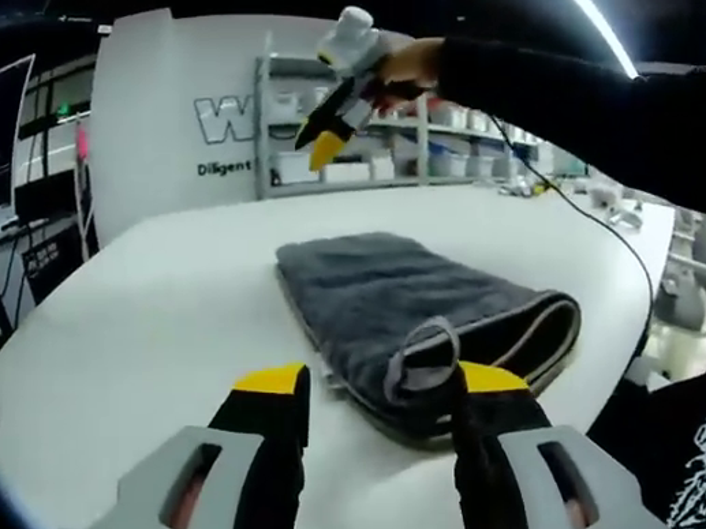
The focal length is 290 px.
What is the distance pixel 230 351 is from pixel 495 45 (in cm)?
37.9

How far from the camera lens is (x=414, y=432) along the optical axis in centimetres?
12.7

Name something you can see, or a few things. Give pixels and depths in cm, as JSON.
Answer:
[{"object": "white bench", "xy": [139, 322], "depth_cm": 23.7}, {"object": "folded towel", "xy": [415, 311], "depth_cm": 21.2}]

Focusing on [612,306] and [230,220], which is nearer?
[612,306]

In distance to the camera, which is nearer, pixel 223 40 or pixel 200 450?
pixel 200 450

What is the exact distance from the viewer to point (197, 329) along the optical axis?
0.236 metres

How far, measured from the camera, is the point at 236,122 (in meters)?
2.341

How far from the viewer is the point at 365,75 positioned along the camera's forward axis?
27.5 centimetres

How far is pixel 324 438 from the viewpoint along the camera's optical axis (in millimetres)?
135

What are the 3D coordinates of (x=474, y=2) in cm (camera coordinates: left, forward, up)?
(-123.9, 190.1, 277.7)

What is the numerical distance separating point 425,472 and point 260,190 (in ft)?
9.018

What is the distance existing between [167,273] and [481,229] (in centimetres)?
57.5

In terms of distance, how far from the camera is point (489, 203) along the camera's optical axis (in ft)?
2.859

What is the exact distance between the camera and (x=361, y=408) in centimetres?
15.6

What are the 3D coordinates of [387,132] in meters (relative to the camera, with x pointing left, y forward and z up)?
(-0.371, 3.018, 1.485)

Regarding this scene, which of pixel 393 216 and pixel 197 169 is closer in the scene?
pixel 393 216

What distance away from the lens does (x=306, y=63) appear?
2.000m

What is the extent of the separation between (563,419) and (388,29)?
381.0 cm
